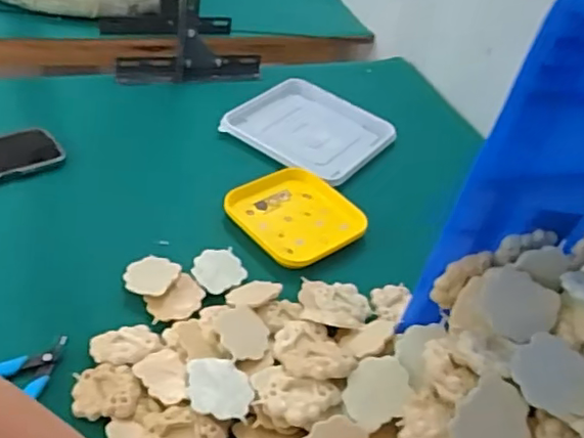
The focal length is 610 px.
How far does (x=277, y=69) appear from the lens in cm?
108.7

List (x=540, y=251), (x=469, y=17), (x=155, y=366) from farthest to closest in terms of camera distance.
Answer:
(x=469, y=17), (x=155, y=366), (x=540, y=251)

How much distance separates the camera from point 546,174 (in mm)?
492

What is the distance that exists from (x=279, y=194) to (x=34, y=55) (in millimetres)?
581

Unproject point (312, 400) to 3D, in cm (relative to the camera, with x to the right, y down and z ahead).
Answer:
(1.8, 15.6, 52.7)

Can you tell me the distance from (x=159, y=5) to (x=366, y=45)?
17.24 inches

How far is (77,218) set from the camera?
28.62 inches

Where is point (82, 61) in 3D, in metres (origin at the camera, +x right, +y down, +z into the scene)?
(-0.378, -0.283, 1.105)

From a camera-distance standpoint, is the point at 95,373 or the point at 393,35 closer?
the point at 95,373

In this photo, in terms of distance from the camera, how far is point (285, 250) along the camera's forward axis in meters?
0.73

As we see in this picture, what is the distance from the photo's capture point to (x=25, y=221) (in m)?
0.71

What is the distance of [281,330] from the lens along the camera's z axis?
1.999 ft

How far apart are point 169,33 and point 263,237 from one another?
0.57m

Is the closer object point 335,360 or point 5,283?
point 335,360

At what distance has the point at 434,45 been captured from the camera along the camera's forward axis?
2004 mm

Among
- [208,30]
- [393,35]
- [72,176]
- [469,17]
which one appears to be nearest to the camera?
[72,176]

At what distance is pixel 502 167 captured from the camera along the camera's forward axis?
1.559 feet

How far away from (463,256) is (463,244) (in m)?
0.02

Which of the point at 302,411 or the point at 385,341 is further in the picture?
the point at 385,341

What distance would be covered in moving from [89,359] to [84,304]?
0.07 meters

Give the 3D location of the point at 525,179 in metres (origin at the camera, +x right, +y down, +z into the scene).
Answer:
(0.186, -0.031, 0.487)

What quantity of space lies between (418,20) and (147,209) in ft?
4.99

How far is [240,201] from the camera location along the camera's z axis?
779mm
